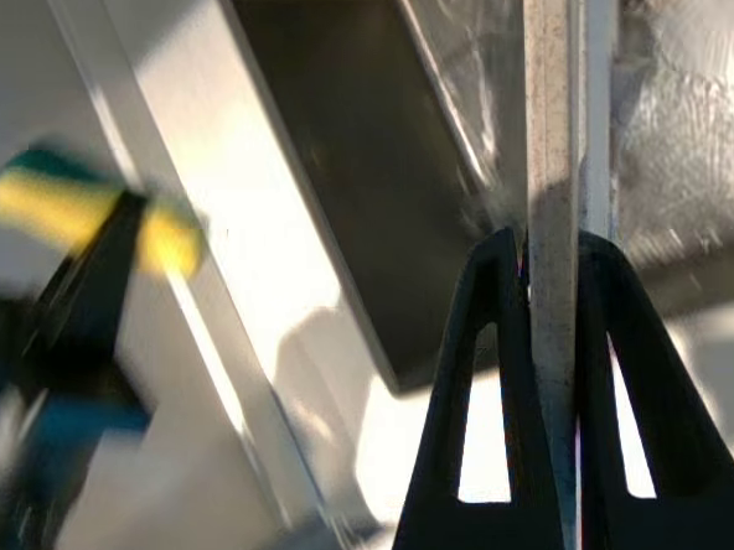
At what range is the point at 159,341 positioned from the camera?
0.82 meters

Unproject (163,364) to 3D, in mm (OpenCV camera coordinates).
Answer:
(-198, 89, 816)

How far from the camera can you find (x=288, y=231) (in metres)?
0.76

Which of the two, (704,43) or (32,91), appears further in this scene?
(32,91)

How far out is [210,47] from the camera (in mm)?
766

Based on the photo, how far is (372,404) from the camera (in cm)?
73.0

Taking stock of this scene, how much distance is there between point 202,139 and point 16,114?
17.0 centimetres

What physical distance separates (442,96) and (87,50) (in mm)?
360

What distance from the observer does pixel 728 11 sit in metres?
0.59

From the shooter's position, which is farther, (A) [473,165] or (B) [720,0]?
(A) [473,165]

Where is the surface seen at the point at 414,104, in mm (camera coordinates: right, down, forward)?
(51, -174, 812)

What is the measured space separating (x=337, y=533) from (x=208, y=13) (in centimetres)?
55.1

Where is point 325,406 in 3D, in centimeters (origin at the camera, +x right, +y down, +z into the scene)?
(-3.7, 12.7, 78.0)

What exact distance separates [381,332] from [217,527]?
26.4 centimetres

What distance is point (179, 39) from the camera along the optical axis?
0.80 m

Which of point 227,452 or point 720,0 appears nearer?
point 720,0

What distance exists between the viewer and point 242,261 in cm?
81.7

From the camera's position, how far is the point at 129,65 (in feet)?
2.82

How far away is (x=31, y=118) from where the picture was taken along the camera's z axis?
80.6 cm

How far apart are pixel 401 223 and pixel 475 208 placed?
0.10 meters

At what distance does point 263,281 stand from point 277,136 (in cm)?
15.3
